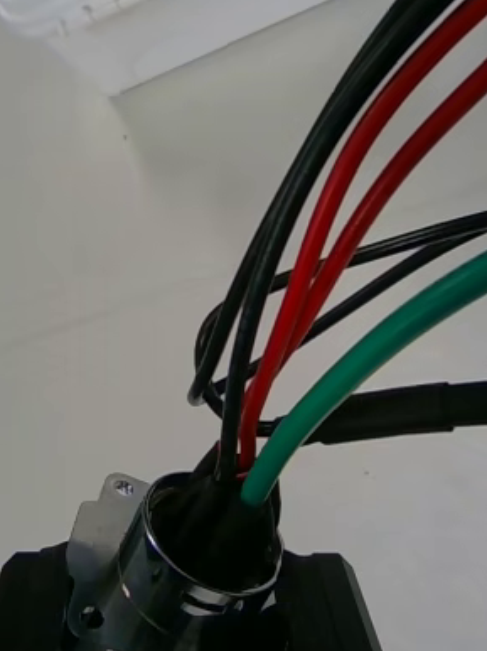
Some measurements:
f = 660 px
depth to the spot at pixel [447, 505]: 31 cm
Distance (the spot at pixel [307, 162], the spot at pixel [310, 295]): 2 cm
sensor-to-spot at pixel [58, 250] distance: 40 cm
